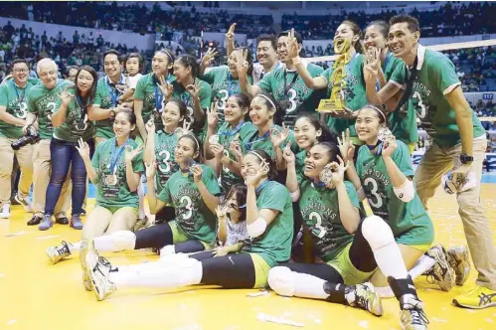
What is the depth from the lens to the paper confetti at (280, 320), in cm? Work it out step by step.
Edges: (256, 315), (303, 326)
True span across the line of sight ~ 27.0 cm
Span in pixels = sqrt((303 - 256)**2 + (326 - 315)**2) = 48 px
Focal length ~ 480 px
Distance from the camera = focal length * true span / span in pixels = 480 * 27.0 / 48 = 270.0 cm
